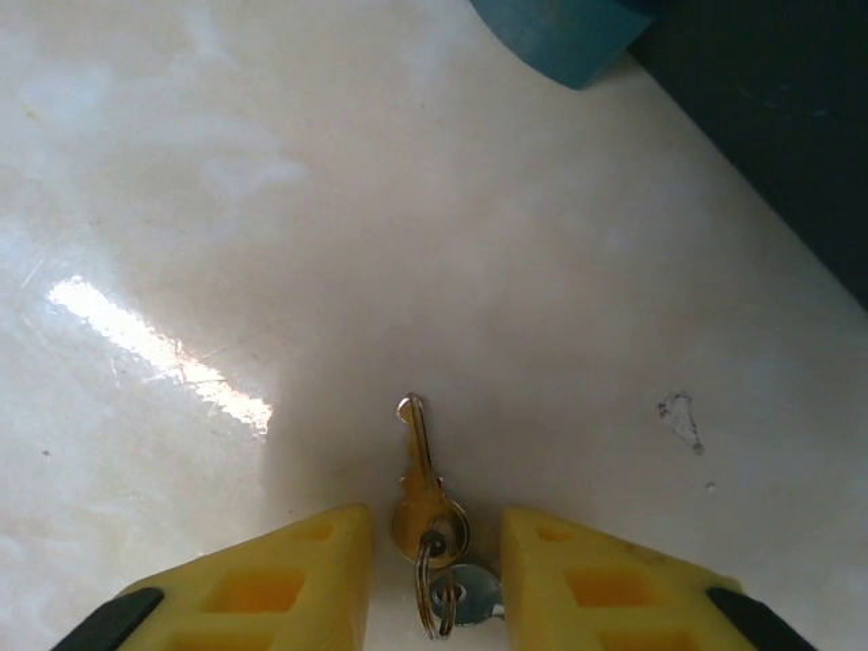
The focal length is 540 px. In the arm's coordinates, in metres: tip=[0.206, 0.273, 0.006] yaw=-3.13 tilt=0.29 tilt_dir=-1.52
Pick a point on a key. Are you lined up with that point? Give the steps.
Key: at (426, 509)
Spot straight below the gripper: (437, 532)
Offset right in the picture ≈ -0.002 m
Offset up in the picture ≈ 0.005 m
Picture right, in the arm's axes = (cos(yaw), sin(yaw)) = (cos(-3.13), sin(-3.13)) = (-1.000, -0.012)
Picture up, in the arm's axes = (-sin(yaw), cos(yaw)) = (0.012, -1.000)
Move = offset right · picture right + offset up · picture up = -0.002 · (-1.000, -0.012) + 0.005 · (0.012, -1.000) = (0.002, -0.005) m
New position = tip + move = (0.206, 0.273) + (0.002, -0.005) = (0.208, 0.268) m
Length of the move = √(0.002² + (-0.005)²) = 0.005 m
Lined up (within 0.02 m)? 0.005 < 0.02, so yes
